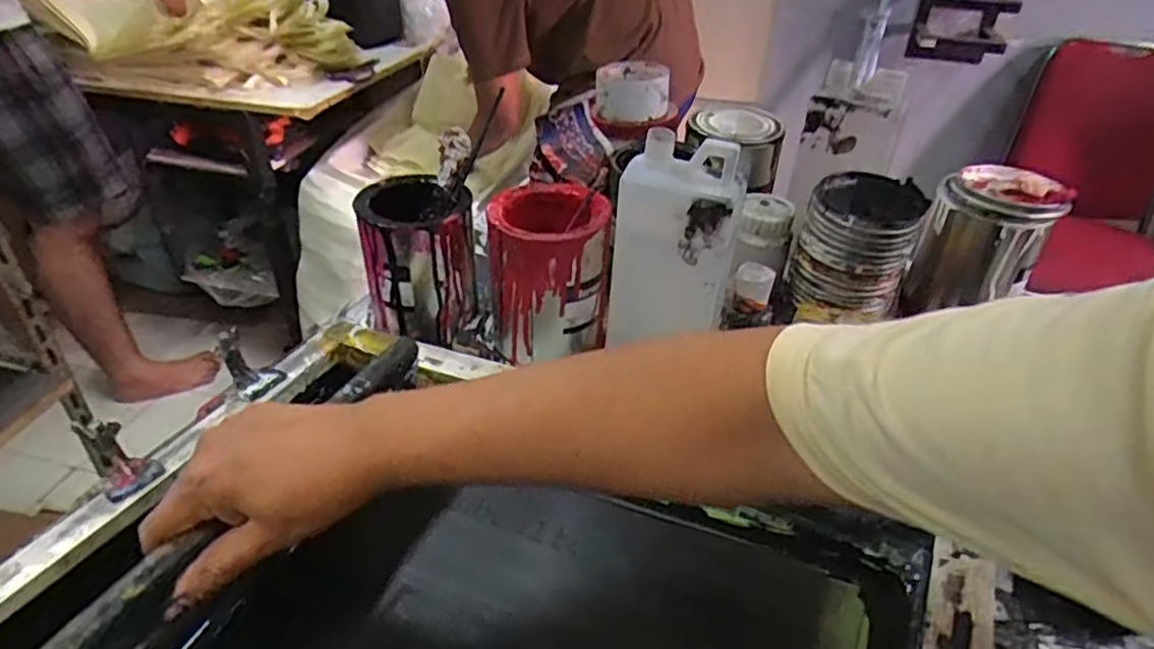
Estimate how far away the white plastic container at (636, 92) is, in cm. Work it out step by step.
Endpoints: (595, 91), (669, 91)
Physical size ≈ 8.6 cm
Size in pixels = 669 - 595 = 74 px
Focal length ≈ 690 px
Distance = focal length · physical size / size in pixels = 690 · 8.6 / 74 = 80.2 cm
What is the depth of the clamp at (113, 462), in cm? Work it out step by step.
Endpoints: (72, 425), (164, 470)
Physical size ≈ 7.4 cm
Size in pixels = √((164 - 72)² + (470 - 425)²) = 102 px
Distance = focal length · physical size / size in pixels = 690 · 7.4 / 102 = 50.1 cm
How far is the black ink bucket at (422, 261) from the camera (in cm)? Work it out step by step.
Endpoints: (416, 174), (417, 340)
Physical size ≈ 16.6 cm
Size in pixels = √((417 - 416)² + (340 - 174)²) = 166 px
Distance = focal length · physical size / size in pixels = 690 · 16.6 / 166 = 69.0 cm
